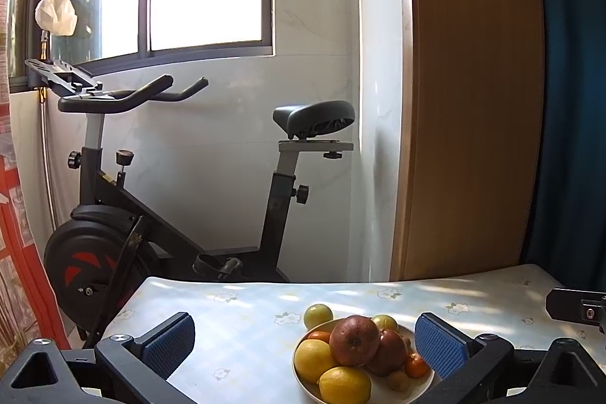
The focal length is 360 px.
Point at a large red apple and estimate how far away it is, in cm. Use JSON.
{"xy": [353, 341], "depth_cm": 39.9}
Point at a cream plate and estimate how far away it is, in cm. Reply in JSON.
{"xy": [385, 401], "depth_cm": 41.2}
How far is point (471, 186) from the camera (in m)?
0.66
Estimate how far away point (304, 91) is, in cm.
114.2
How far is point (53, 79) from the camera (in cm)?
72.5
